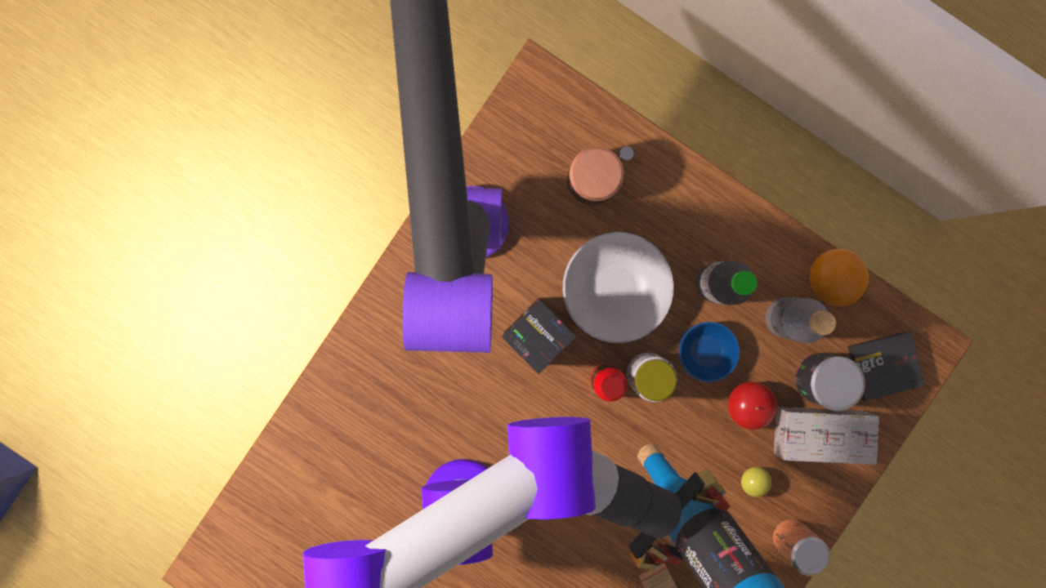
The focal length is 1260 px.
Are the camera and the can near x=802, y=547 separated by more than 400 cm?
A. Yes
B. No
B
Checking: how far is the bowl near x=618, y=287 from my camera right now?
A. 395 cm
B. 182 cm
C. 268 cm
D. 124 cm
B
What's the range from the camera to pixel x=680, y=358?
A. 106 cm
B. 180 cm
B
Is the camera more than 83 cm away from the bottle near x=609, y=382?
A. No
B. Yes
B
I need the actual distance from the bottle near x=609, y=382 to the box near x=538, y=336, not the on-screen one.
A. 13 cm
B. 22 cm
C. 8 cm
A
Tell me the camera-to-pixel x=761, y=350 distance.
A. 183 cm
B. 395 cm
A
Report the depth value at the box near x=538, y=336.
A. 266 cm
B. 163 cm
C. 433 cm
B
